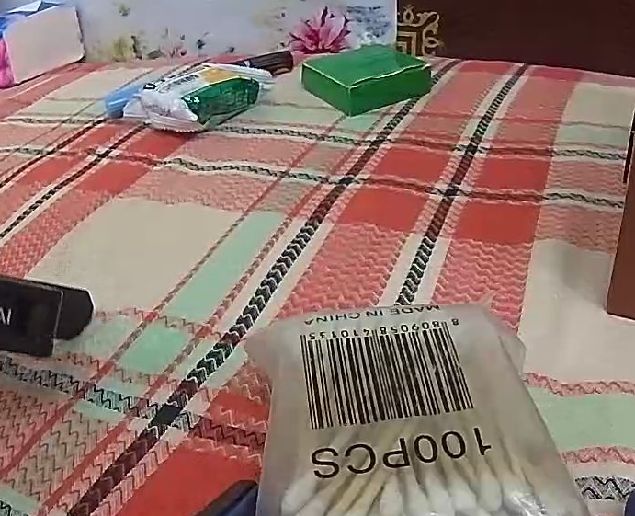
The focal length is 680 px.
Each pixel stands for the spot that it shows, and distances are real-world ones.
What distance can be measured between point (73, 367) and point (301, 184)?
145 mm

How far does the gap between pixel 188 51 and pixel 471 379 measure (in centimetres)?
52.7

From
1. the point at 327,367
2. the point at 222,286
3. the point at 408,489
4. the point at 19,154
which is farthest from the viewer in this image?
the point at 19,154

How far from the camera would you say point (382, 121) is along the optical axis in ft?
1.250

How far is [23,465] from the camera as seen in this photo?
0.175 metres

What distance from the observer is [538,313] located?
0.704 feet

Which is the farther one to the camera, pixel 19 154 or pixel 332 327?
pixel 19 154

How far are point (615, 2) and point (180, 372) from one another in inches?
15.99

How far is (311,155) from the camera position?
34.9 cm

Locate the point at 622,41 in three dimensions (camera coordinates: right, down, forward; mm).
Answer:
(214, -164, 446)

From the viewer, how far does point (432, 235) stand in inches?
10.45

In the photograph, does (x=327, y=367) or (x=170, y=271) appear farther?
(x=170, y=271)

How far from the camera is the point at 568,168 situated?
305 mm

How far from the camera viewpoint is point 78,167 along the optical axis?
36.5 centimetres

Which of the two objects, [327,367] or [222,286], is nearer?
[327,367]

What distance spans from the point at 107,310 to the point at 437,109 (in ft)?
0.752

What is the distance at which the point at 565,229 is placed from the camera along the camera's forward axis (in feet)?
0.844

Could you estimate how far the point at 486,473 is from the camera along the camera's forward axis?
113 mm

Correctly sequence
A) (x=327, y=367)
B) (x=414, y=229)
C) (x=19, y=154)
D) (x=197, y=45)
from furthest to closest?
(x=197, y=45) → (x=19, y=154) → (x=414, y=229) → (x=327, y=367)

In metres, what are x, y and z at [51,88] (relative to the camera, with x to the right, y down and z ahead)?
(-0.227, -0.144, 0.532)

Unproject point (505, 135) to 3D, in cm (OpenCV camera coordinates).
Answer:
(9.7, -6.6, 34.7)

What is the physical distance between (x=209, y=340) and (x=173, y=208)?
107 mm

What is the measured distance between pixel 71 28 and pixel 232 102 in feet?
1.050
